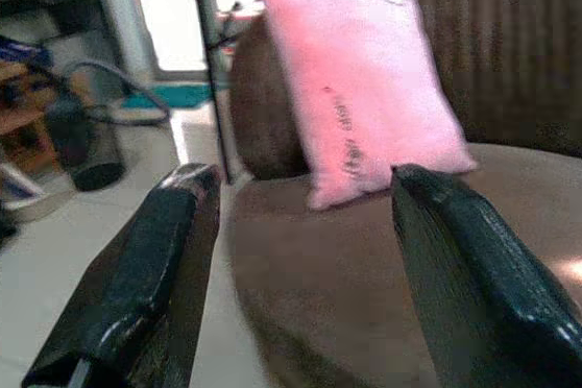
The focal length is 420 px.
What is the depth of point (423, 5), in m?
0.779
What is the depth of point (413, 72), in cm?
62.4
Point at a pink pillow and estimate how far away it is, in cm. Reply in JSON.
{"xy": [371, 107], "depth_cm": 59.9}
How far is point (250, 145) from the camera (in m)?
0.724
